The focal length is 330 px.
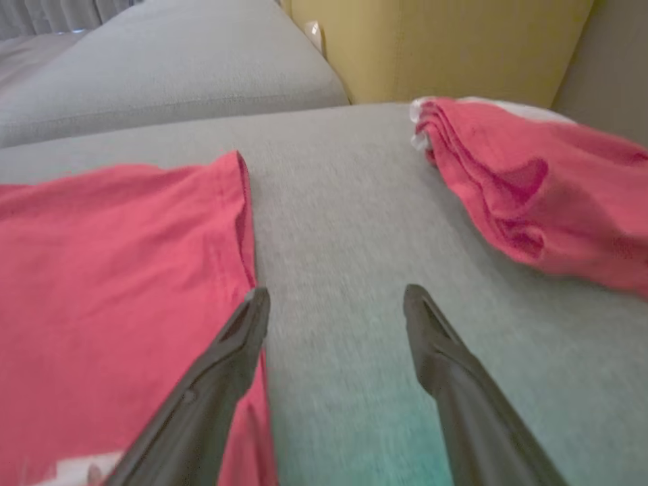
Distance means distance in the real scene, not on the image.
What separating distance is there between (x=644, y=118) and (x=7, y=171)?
2.264 feet

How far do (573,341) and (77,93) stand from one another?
638 mm

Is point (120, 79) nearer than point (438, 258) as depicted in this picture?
No

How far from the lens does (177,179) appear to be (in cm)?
22.1

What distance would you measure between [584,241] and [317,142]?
19.9 cm

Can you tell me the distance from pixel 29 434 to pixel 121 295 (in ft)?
0.20

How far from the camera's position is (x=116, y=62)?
1.815 feet

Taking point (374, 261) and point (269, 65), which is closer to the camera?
point (374, 261)

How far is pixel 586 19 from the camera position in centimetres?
47.0

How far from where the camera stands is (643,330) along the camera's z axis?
145 millimetres

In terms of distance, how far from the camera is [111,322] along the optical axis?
14.1 centimetres

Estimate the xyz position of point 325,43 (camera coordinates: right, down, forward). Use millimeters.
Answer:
(4, -436, 756)

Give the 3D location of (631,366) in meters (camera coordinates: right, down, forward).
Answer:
(0.133, 0.053, 0.132)

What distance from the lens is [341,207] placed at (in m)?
0.21

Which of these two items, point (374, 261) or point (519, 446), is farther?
point (374, 261)

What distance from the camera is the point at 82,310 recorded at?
0.479ft

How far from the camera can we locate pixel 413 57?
18.07 inches
